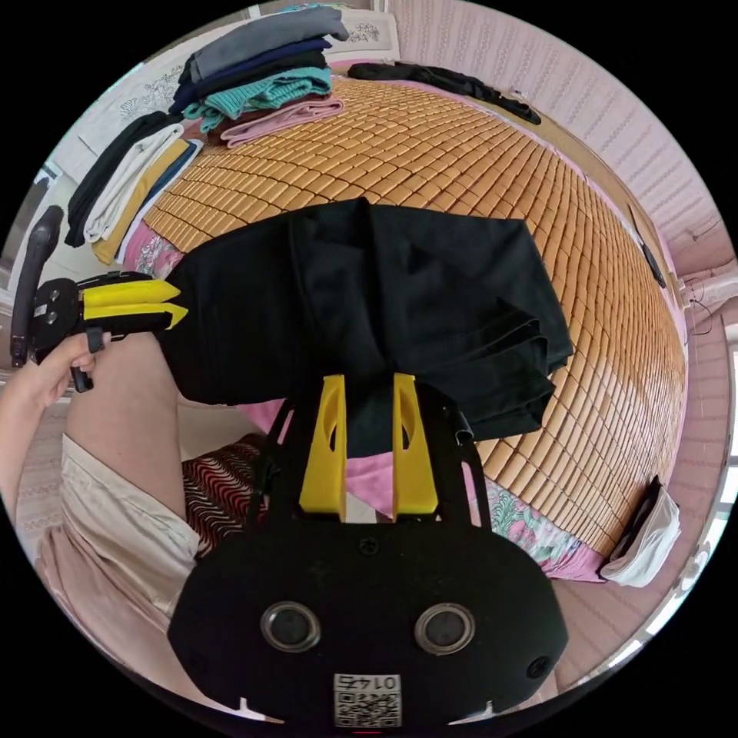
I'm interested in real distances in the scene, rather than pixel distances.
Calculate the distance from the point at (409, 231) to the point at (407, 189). Roughly 8.9 cm in a straight line.
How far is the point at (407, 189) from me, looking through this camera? About 20.5 cm from the camera.
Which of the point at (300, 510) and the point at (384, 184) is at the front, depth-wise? The point at (300, 510) is closer.
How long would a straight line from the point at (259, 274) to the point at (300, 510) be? It's about 20.0 cm.
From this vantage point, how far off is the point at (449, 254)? The point at (449, 254) sits about 18.2 cm away.
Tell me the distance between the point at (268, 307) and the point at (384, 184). Somewhere around 20.7 cm.
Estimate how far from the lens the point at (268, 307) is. Its depth is about 17.2 cm.
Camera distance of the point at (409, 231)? It's 18.4 cm away.
